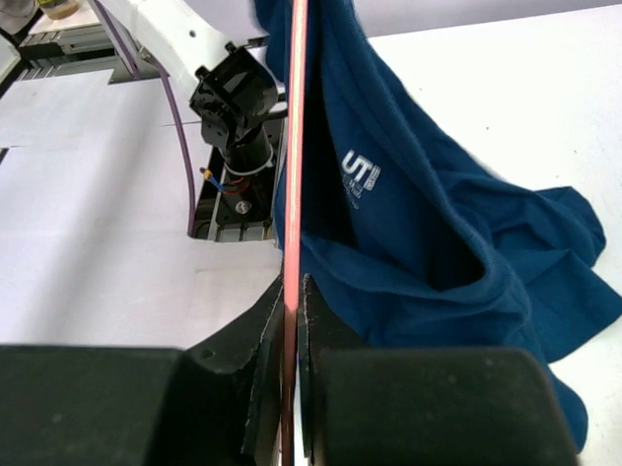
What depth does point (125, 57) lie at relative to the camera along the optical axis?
0.68 meters

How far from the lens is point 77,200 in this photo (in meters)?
0.55

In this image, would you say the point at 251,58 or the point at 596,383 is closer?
the point at 596,383

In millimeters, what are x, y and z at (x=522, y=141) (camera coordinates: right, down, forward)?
(257, -111, 466)

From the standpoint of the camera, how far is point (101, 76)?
2.432ft

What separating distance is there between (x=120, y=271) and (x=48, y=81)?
0.55 m

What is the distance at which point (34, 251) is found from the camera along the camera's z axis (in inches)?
19.86

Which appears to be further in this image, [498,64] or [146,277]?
[498,64]

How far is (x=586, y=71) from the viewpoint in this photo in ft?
1.70

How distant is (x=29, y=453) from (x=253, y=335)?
2.29 inches

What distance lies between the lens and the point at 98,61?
77.7 cm

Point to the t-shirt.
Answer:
(420, 224)

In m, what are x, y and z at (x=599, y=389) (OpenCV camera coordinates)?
(0.231, 0.125, 0.302)

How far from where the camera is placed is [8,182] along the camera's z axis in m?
0.60

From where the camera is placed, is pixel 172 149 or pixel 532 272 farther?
pixel 172 149

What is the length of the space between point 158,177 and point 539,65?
560mm

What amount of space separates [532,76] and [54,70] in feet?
2.90

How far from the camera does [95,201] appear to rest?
539mm
